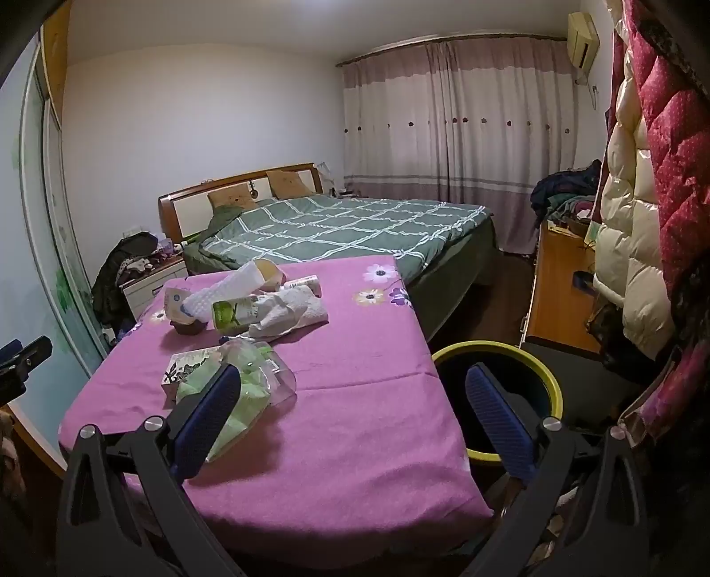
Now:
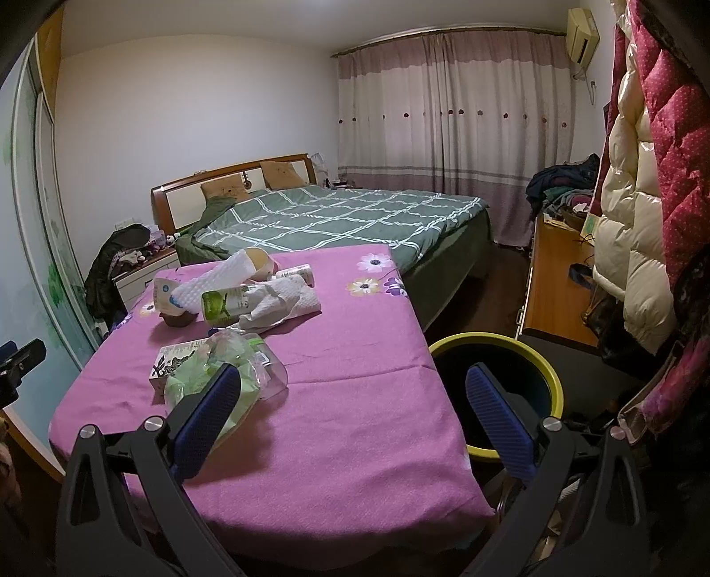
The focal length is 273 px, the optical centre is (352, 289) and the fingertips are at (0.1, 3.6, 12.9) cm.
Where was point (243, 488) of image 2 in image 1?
[253, 488]
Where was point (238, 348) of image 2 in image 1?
[249, 356]
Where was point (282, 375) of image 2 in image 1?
[291, 382]
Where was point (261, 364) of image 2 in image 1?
[271, 371]
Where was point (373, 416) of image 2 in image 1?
[378, 421]
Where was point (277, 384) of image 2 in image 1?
[286, 390]
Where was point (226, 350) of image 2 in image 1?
[237, 358]
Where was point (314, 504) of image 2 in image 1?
[321, 503]
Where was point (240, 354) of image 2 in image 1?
[251, 361]
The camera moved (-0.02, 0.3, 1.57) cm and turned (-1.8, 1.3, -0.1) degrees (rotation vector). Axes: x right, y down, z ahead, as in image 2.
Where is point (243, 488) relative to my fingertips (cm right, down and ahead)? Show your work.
In image 1: (253, 488)
Lens distortion: large, but it has little effect on this depth
Without the rotation = (253, 488) rotated by (1.8, -1.3, 0.1) degrees = (248, 477)
Shift in y = 477 − 488 = -11 px
Pixels from centre = 477 − 289 = 188 px
Depth = (focal length × move down − pixels from centre × move ahead) ÷ shift = (273 × 0.3 − 188 × 1.57) ÷ (-11) = (81.9 − 295.16) ÷ (-11) = -213.26 ÷ (-11) = 19.4 cm
Right of the camera ≈ -10.4 cm
Down from the camera ≈ 19.0 cm
From the fingertips = (right, down, depth) − fingertips = (-10.4, 19.0, 19.4) − (0.1, 3.6, 12.9) = (-10.5, 15.4, 6.5) cm
If I closed now, would that point be between the fingertips? no
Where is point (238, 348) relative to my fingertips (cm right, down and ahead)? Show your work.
In image 1: (249, 356)
Lens distortion: small
Without the rotation = (249, 356) rotated by (1.8, -1.3, 0.1) degrees = (243, 347)
Shift in x = 243 − 238 = 5 px, too small to triangulate
Depth by eye ≈ 27.3 cm
Right of the camera ≈ -12.4 cm
Down from the camera ≈ 6.3 cm
From the fingertips = (right, down, depth) − fingertips = (-12.4, 6.3, 27.3) − (0.1, 3.6, 12.9) = (-12.5, 2.7, 14.4) cm
If I closed now, would that point be between the fingertips? no
